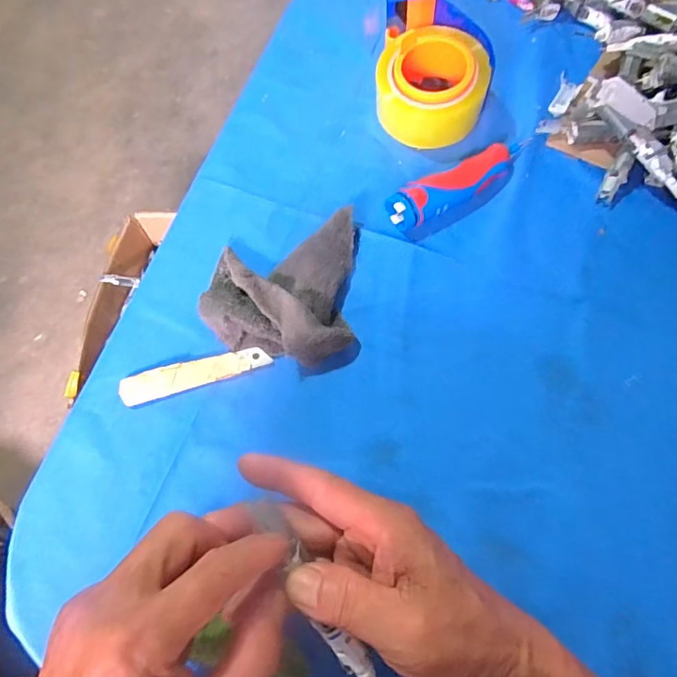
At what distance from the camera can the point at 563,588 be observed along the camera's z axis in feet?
1.03

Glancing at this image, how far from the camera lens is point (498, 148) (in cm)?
43.4

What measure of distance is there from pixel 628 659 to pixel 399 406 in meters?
0.21

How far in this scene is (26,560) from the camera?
322 millimetres

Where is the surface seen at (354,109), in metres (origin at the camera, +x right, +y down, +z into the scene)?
(0.016, -0.232, 0.488)

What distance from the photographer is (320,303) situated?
0.39 metres

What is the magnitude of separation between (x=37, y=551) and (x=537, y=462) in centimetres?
35.0

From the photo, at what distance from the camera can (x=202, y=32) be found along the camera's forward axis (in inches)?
60.81

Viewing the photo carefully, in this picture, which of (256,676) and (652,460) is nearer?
(256,676)

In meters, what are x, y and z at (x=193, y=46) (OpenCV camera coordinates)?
(-0.454, -0.918, 1.514)

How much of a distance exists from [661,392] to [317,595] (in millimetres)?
301

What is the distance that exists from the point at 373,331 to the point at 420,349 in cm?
4.0

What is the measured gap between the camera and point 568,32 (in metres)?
0.53

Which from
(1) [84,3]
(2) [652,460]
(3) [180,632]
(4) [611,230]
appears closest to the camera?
(3) [180,632]

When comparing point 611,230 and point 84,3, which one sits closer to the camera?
point 611,230

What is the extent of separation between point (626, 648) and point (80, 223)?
1.30 meters

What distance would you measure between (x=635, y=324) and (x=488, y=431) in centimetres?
15.5

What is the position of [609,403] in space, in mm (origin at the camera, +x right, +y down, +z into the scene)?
(204, 49, 364)

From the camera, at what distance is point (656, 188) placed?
0.43 m

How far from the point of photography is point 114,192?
1.19 metres

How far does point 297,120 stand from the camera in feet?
1.60

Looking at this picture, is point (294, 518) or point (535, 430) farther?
point (535, 430)

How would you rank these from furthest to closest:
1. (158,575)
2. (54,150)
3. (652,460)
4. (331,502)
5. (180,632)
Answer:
1. (54,150)
2. (652,460)
3. (331,502)
4. (158,575)
5. (180,632)
